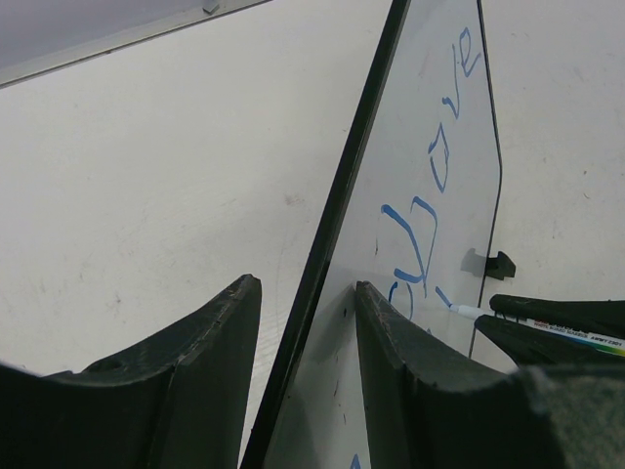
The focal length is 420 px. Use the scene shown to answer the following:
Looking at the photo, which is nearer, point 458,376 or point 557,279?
point 458,376

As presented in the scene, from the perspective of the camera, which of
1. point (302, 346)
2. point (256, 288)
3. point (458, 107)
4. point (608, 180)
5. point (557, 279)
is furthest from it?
point (608, 180)

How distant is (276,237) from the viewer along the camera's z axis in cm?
42.7

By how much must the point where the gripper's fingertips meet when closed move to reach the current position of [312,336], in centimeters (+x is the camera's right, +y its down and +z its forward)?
(0.2, 1.1, -2.7)

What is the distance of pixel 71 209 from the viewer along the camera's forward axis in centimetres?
43.4

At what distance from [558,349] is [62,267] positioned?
0.423 m

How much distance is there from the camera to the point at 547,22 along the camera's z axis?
530 mm

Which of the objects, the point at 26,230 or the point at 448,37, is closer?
the point at 448,37

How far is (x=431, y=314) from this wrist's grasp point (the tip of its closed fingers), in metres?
0.123

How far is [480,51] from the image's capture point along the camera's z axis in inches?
11.04

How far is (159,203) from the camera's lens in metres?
0.438

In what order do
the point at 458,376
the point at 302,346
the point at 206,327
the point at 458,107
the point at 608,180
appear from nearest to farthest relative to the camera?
1. the point at 458,376
2. the point at 206,327
3. the point at 302,346
4. the point at 458,107
5. the point at 608,180

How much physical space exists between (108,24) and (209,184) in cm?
26.1

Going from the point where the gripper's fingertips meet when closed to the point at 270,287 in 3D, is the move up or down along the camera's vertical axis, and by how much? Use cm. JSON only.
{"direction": "down", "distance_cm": 3.3}

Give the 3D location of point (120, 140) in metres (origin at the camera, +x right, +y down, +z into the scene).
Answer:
(-0.208, -0.102, 0.462)

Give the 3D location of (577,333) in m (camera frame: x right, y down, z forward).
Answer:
(0.140, 0.052, 0.218)

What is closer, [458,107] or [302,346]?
[302,346]

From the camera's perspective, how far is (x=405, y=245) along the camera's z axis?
19.2 cm

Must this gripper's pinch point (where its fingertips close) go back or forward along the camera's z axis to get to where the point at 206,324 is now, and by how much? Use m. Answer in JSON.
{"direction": "back", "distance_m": 0.051}

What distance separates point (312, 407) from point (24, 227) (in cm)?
42.1

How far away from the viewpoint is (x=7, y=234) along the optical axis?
0.424 metres

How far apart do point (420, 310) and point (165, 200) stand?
30.9cm

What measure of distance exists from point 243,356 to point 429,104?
0.145m

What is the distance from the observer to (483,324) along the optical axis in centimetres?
25.2

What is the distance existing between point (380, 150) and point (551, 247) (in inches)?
14.06

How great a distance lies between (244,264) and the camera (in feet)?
1.369

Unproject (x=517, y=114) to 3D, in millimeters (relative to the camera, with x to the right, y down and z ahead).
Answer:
(236, -138, 482)
